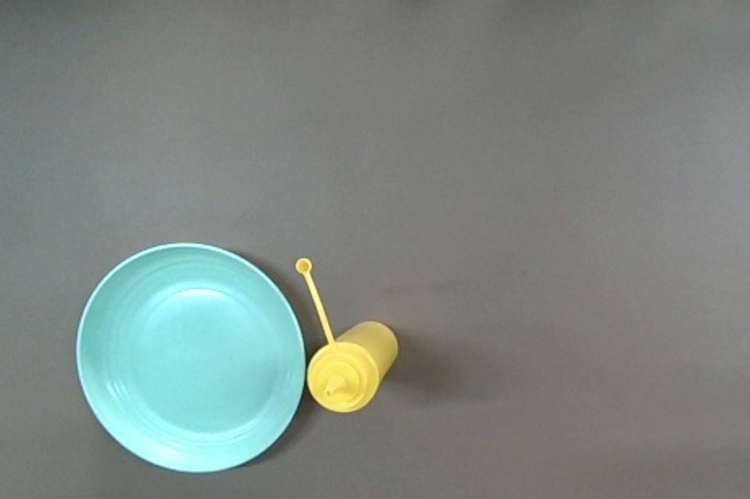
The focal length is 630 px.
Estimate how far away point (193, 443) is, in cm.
55.6
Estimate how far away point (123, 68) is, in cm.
53.0
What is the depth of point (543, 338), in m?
0.551
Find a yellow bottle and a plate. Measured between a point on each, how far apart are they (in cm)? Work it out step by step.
Yellow bottle: pixel (348, 369), depth ≈ 40.6 cm
Plate: pixel (191, 343), depth ≈ 55.2 cm
Gap across the image ≈ 16.8 cm
Depth gap = 55.2 - 40.6 = 14.6 cm
Distance = √(gap across the image² + depth gap²) = √(16.8² + 14.6²) = 22.3 cm
